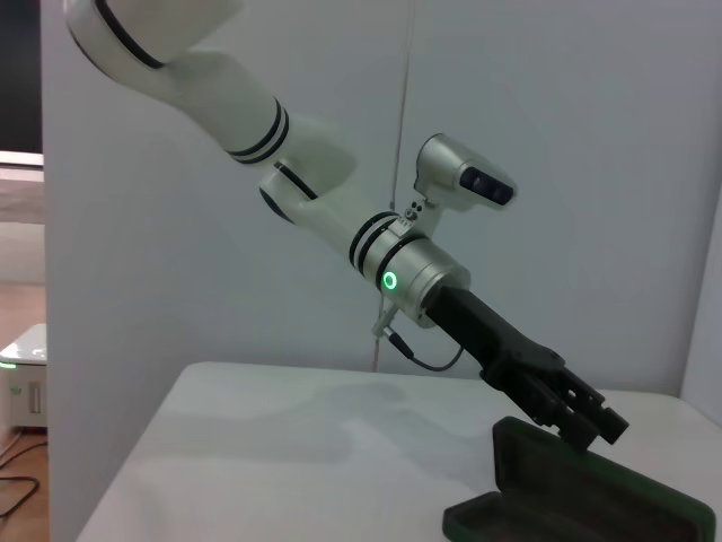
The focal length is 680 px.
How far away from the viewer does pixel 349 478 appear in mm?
580

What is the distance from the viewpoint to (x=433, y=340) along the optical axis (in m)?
0.84

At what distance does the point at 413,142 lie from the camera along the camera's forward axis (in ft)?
2.59

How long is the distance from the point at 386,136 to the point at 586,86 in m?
0.23

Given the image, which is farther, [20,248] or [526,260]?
[20,248]

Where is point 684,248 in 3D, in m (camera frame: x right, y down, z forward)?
(0.385, -0.029, 0.841)

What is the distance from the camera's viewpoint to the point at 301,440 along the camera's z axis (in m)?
0.64

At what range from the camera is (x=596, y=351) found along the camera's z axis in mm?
863

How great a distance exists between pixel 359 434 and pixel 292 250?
0.25 meters

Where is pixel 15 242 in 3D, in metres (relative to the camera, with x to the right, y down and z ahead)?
(-2.232, -0.195, 4.355)

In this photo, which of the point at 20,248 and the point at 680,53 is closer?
the point at 680,53

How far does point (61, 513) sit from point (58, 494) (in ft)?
0.09

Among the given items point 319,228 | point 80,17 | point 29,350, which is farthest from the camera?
point 29,350

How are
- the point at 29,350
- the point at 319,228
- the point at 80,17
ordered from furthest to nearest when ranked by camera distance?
1. the point at 29,350
2. the point at 319,228
3. the point at 80,17

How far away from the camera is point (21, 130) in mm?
5182

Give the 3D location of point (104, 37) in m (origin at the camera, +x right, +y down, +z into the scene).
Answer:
(-0.165, -0.147, 0.430)

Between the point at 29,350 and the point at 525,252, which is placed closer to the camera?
the point at 525,252

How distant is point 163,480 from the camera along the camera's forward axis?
21.58 inches

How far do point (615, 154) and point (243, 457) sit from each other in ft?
1.78

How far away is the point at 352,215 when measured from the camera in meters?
0.58

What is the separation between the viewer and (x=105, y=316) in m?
0.82

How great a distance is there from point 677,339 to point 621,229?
16.3 cm

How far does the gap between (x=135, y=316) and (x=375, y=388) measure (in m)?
0.30
